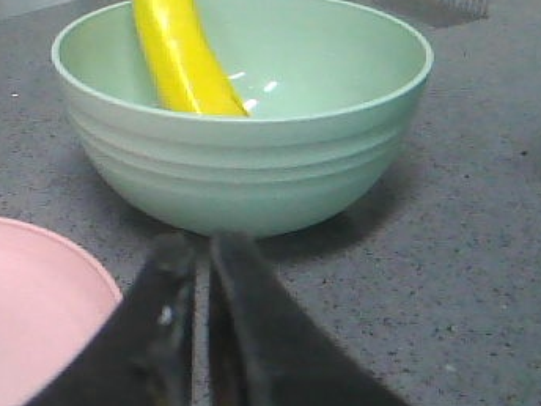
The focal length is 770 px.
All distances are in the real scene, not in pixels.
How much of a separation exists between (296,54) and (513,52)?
269mm

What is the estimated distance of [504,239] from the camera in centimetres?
42.9

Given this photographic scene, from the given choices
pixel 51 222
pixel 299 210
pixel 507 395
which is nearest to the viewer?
pixel 507 395

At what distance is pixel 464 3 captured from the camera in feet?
2.58

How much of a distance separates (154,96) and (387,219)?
156mm

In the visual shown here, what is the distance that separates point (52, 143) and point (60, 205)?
79mm

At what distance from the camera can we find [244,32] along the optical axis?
491mm

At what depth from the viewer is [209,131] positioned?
1.044 ft

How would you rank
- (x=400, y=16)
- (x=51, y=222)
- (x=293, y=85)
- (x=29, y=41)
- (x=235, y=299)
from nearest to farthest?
(x=235, y=299), (x=51, y=222), (x=293, y=85), (x=29, y=41), (x=400, y=16)

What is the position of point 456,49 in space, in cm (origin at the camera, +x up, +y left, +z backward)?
(13.3, -16.0, -67.7)

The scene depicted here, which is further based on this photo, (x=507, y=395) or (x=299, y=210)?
(x=299, y=210)

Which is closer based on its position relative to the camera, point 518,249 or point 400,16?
point 518,249

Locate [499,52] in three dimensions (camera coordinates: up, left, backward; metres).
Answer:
(0.129, -0.194, -0.673)

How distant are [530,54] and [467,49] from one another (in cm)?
5.0

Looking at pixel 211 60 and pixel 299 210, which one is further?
pixel 211 60

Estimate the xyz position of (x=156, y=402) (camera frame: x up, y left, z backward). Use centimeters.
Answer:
(-1.7, 1.0, -7.0)

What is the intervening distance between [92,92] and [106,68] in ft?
0.37

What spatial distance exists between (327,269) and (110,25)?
188mm

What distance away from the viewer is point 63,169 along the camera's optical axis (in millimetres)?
469

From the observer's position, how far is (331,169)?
0.35 metres

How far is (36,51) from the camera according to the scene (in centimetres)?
64.2

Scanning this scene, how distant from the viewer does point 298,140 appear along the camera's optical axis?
0.33m

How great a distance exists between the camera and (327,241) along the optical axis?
0.42 metres
